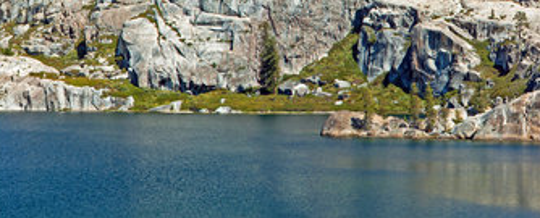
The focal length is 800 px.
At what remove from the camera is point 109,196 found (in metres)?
77.6

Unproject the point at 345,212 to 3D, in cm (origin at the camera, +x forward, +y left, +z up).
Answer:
(7053, -659, -912)

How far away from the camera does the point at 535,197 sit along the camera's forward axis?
80.2 metres

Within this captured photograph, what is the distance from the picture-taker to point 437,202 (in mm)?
76487

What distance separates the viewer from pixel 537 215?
2734 inches

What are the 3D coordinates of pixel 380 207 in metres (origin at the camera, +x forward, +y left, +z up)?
(73.51, -10.12, -9.04)

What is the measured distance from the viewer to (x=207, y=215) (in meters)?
67.7

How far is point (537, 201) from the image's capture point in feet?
256

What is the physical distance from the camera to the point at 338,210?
71330 millimetres

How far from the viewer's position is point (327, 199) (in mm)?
77875

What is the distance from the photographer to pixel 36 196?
249ft

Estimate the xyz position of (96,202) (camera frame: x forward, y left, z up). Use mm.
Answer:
(73434, 16106, -8688)

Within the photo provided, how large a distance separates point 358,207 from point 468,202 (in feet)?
37.0

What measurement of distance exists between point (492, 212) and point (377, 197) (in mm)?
12132
